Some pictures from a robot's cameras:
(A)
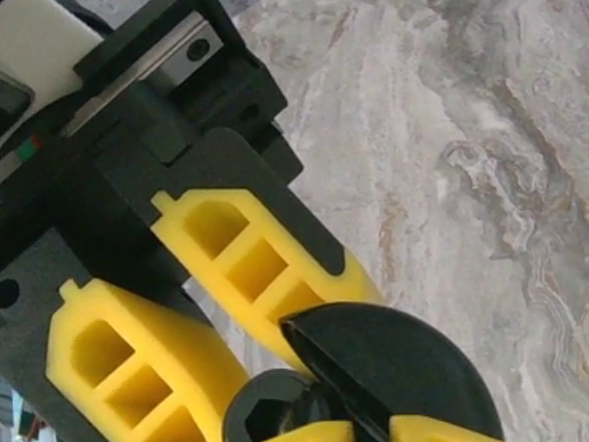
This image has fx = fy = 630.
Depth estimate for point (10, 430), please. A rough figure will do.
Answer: 528 mm.
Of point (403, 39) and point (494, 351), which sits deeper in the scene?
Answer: Point (403, 39).
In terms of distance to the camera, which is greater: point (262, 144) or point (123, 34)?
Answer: Point (262, 144).
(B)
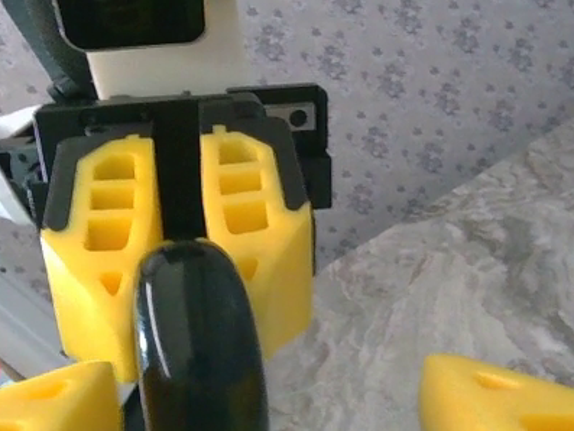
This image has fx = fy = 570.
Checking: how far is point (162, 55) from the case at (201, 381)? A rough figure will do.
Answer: 119 mm.
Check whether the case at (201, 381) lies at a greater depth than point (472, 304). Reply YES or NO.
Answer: NO.
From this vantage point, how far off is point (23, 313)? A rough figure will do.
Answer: 463 mm.
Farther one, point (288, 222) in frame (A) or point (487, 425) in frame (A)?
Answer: Point (288, 222) in frame (A).
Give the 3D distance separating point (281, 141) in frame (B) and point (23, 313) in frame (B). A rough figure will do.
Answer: 386 mm.
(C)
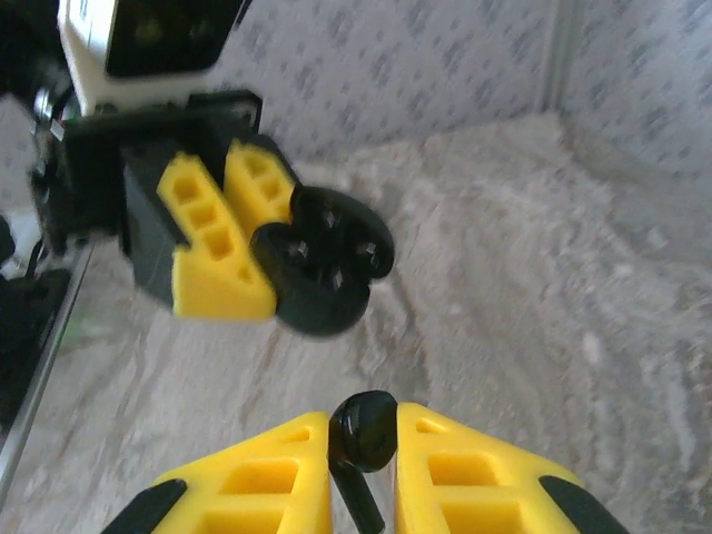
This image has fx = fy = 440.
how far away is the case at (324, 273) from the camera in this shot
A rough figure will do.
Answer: 151 mm.
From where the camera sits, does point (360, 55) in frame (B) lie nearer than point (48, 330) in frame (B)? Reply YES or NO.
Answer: NO.
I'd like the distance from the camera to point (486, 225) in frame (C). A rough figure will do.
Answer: 490 mm.
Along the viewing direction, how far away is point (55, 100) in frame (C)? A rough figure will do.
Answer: 183 mm.
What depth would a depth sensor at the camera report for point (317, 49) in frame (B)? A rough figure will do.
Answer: 730 mm.
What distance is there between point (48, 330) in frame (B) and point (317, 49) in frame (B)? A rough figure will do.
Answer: 472 mm.
